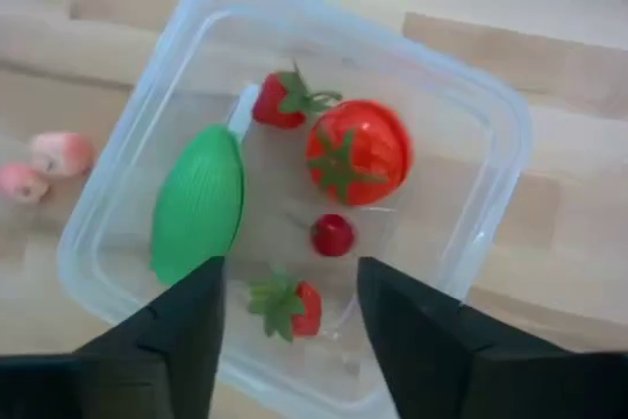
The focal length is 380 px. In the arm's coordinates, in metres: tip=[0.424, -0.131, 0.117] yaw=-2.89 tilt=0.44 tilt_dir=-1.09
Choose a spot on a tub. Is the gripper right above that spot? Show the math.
Tub: at (500, 118)
Where the gripper would land: (306, 254)
Error right in the picture ≈ 0.120 m
Error up in the picture ≈ 0.083 m
Picture right, in the arm's axes = (cos(yaw), sin(yaw)) = (cos(-2.89), sin(-2.89)) = (-0.969, -0.249)
Picture up, in the arm's axes = (-sin(yaw), cos(yaw)) = (0.249, -0.969)
Move = error right × picture right + error up × picture up = 0.120 × (-0.969, -0.249) + 0.083 × (0.249, -0.969) = (-0.096, -0.110) m
Target = tip + move = (0.424, -0.131) + (-0.096, -0.110) = (0.328, -0.241) m
Length of the move = √((-0.096)² + (-0.110)²) = 0.146 m
Lined up (within 0.02 m)? 0.146 ≥ 0.02, so no
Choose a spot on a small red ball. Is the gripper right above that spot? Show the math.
Small red ball: at (333, 234)
Where the gripper would land: (306, 254)
Error right in the picture ≈ 0.016 m
Error up in the picture ≈ 0.011 m
Picture right, in the arm's axes = (cos(yaw), sin(yaw)) = (cos(-2.89), sin(-2.89)) = (-0.969, -0.249)
Picture up, in the arm's axes = (-sin(yaw), cos(yaw)) = (0.249, -0.969)
Move = error right × picture right + error up × picture up = 0.016 × (-0.969, -0.249) + 0.011 × (0.249, -0.969) = (-0.013, -0.015) m
Target = tip + move = (0.424, -0.131) + (-0.013, -0.015) = (0.411, -0.146) m
Length of the move = √((-0.013)² + (-0.015)²) = 0.01985 m
Lined up (within 0.02 m)? 0.01985 < 0.02, so yes
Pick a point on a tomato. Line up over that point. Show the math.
Tomato: at (358, 150)
Where the gripper would land: (306, 254)
Error right in the picture ≈ 0.027 m
Error up in the picture ≈ 0.053 m
Picture right, in the arm's axes = (cos(yaw), sin(yaw)) = (cos(-2.89), sin(-2.89)) = (-0.969, -0.249)
Picture up, in the arm's axes = (-sin(yaw), cos(yaw)) = (0.249, -0.969)
Move = error right × picture right + error up × picture up = 0.027 × (-0.969, -0.249) + 0.053 × (0.249, -0.969) = (-0.013, -0.058) m
Target = tip + move = (0.424, -0.131) + (-0.013, -0.058) = (0.411, -0.189) m
Length of the move = √((-0.013)² + (-0.058)²) = 0.059 m
Lined up before the move (within 0.02 m)? 0.059 ≥ 0.02, so no
